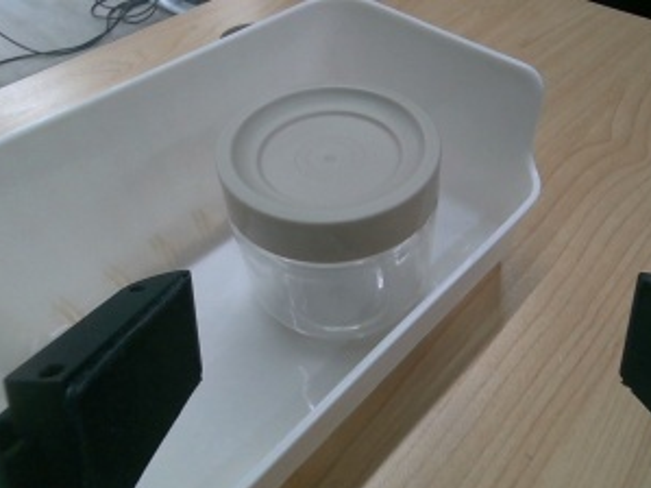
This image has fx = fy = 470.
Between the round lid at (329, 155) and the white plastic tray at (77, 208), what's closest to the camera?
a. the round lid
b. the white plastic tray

a.

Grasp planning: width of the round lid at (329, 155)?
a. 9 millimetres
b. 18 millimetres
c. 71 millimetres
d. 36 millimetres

c.

